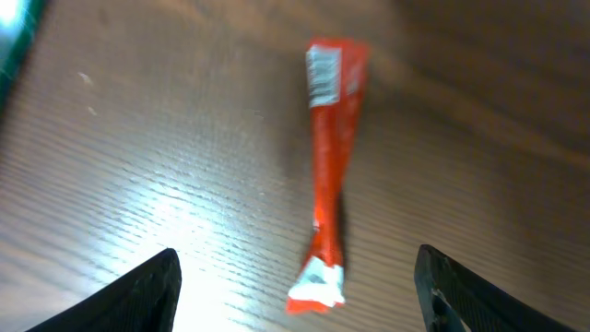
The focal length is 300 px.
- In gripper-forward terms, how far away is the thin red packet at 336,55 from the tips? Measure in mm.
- 111mm.
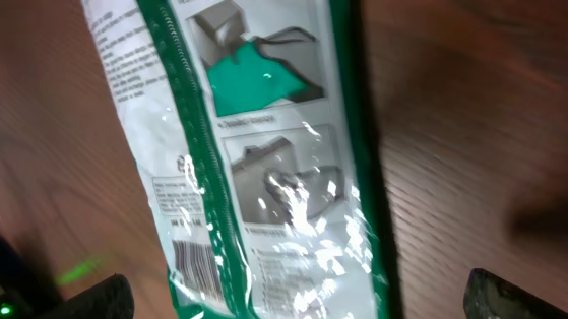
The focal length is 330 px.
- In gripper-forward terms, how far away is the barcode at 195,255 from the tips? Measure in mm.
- 72mm.
